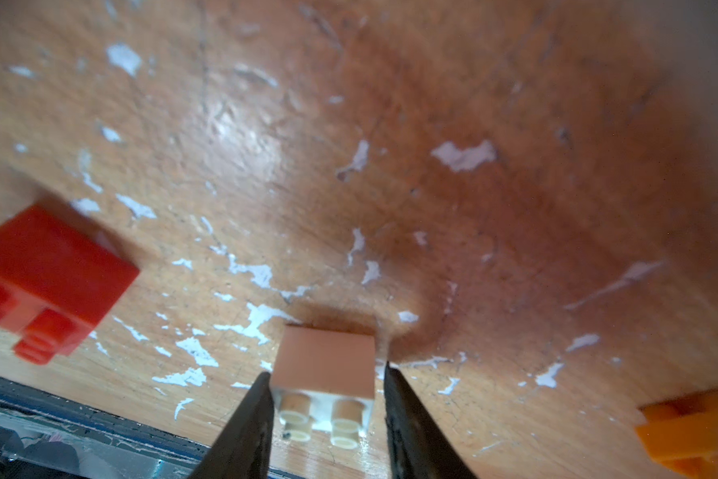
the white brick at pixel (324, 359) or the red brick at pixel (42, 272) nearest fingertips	The white brick
